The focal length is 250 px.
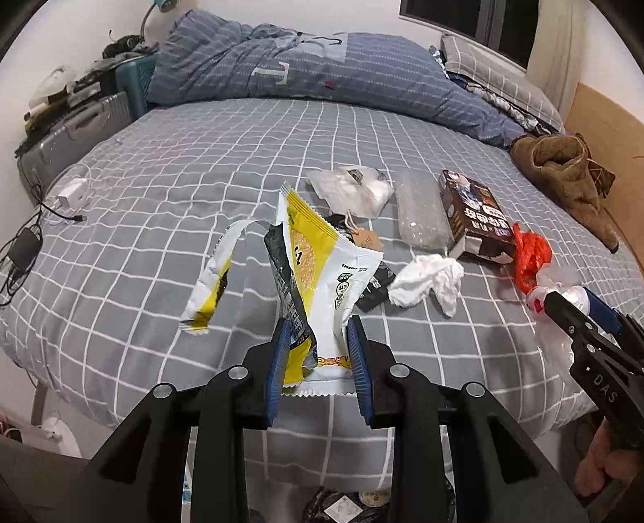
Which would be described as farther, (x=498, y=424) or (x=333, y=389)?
(x=333, y=389)

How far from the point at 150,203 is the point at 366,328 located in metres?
0.331

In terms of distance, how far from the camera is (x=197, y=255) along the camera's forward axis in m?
0.242

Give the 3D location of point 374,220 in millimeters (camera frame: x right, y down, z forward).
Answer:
(68, -52, 315)

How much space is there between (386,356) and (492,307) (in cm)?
23.1

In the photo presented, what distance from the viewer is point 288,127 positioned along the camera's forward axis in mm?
544

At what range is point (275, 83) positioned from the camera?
69.5cm

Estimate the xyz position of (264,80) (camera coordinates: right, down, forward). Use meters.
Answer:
(-0.192, -0.622, 0.688)

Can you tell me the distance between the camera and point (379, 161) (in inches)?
17.76

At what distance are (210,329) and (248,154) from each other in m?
0.345

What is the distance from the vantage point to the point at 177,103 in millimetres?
686

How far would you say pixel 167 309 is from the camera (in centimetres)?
20.0

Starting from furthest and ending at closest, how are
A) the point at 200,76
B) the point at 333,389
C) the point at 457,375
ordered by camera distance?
the point at 200,76, the point at 457,375, the point at 333,389

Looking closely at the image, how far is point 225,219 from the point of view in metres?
0.288

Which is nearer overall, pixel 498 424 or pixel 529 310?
pixel 498 424

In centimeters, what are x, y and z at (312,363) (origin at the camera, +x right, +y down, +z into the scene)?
(-0.4, 4.7, 10.9)

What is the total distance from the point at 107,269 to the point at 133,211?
0.111m

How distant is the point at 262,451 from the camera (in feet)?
0.480

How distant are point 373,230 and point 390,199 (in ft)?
0.270

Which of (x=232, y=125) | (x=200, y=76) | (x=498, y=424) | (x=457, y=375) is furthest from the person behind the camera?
(x=200, y=76)

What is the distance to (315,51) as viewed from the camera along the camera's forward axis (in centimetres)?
63.5

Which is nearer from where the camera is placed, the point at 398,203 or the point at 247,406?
the point at 247,406

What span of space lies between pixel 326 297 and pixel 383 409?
3.20 inches
